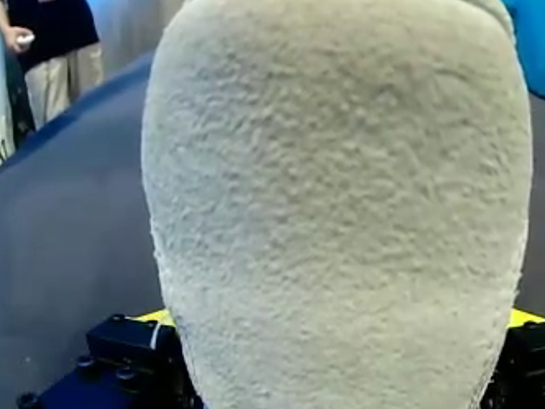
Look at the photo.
1. From where this photo was taken, how far away is the spot at 100,158 (millimetres)? Say it as you would aloud.
Two hundred ninety millimetres
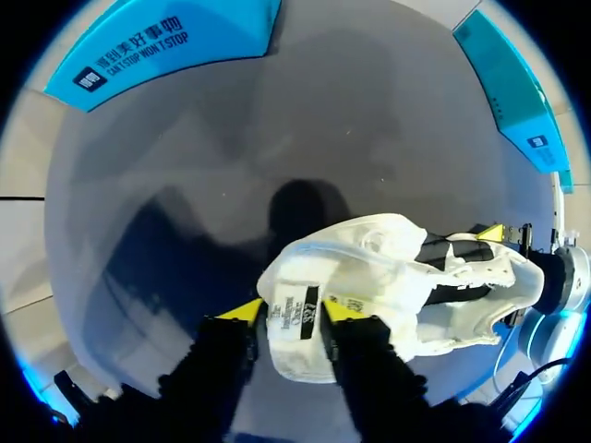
2. From where this photo was taken, how far away is the tongue near 300,323 (millimetres)? Say it as you would aloud.
Ninety-five millimetres
